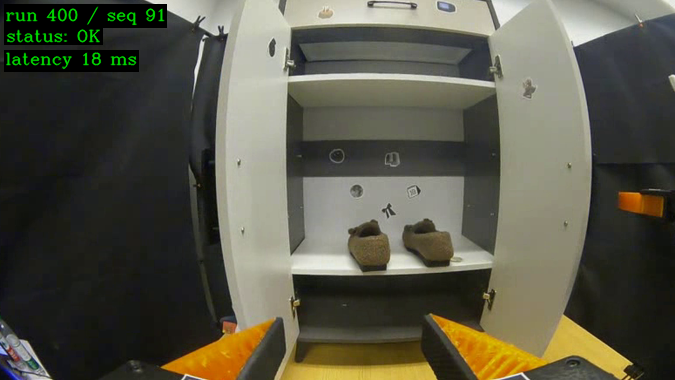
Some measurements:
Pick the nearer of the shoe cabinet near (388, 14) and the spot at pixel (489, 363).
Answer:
the spot at pixel (489, 363)
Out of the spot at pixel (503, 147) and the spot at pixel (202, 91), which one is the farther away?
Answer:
the spot at pixel (202, 91)
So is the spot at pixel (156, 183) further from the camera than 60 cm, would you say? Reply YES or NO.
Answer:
YES
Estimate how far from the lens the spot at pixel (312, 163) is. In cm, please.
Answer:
86.7 cm
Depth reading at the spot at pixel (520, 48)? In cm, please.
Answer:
38.1 cm
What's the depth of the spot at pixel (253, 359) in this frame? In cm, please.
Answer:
9.5 cm
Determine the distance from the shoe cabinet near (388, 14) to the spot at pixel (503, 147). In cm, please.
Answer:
43.8 cm
